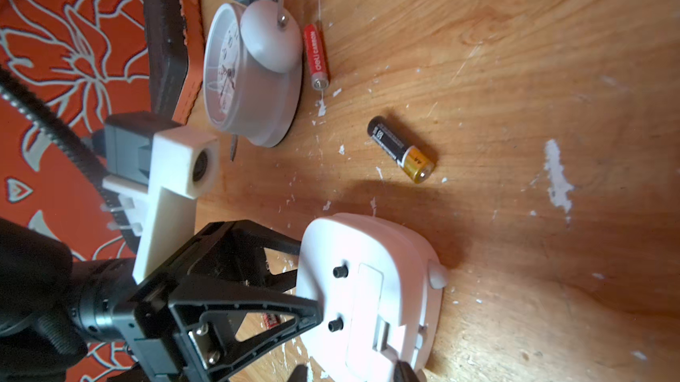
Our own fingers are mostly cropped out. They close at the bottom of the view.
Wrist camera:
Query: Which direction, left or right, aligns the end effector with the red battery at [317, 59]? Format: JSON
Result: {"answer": "left"}
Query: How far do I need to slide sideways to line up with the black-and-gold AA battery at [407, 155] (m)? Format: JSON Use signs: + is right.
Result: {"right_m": 0.029}
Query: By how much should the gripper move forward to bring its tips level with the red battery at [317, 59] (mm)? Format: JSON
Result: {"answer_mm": 180}
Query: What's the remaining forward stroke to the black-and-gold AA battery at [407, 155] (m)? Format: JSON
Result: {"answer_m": 0.086}
